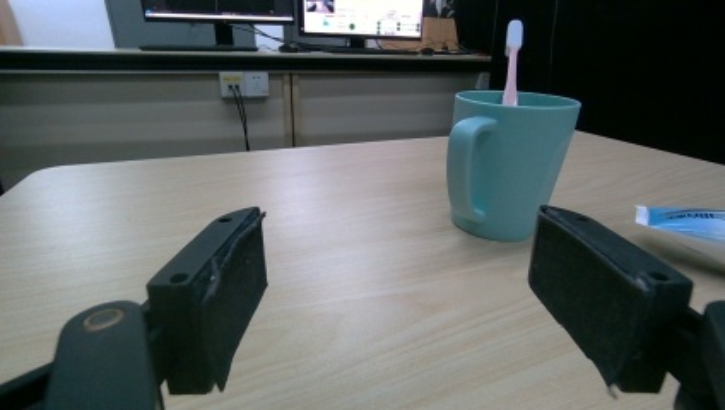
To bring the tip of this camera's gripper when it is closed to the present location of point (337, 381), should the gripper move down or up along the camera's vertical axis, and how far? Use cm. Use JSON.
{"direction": "down", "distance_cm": 7.0}

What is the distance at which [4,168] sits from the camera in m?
1.16

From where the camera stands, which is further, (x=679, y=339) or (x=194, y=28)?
(x=194, y=28)

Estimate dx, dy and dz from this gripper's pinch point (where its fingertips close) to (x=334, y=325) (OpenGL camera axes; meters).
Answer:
(-0.025, -0.055, -0.081)

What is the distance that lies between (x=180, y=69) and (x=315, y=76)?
507 mm

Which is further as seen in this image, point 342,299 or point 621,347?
point 342,299

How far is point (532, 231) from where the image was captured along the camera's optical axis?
11.15 inches

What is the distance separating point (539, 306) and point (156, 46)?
1.48 metres

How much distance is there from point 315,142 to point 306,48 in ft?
1.32

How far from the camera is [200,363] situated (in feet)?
0.22

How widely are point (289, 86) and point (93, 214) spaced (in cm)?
119.5

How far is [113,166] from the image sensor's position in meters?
0.42

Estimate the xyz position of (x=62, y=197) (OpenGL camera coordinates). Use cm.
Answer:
(-27.7, 0.7, -33.9)

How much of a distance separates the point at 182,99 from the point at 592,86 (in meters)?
1.37

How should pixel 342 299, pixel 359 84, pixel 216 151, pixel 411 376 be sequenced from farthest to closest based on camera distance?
pixel 359 84, pixel 216 151, pixel 342 299, pixel 411 376

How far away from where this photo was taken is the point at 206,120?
52.55 inches

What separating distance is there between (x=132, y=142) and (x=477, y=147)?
53.25 inches

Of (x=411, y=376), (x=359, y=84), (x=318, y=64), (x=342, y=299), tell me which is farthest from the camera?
(x=359, y=84)

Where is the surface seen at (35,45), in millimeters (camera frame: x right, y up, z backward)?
(-2874, 1405, -3233)

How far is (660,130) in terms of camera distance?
102.5cm

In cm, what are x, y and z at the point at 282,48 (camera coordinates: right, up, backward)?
(-32.6, 63.8, -150.4)

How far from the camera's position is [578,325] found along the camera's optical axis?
8.0cm

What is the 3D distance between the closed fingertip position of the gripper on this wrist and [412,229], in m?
0.19

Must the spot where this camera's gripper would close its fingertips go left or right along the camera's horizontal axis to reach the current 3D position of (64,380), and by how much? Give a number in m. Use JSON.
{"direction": "left", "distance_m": 0.048}

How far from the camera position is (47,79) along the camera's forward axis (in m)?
1.12

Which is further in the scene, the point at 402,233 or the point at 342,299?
the point at 402,233

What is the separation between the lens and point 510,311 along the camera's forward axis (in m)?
0.21
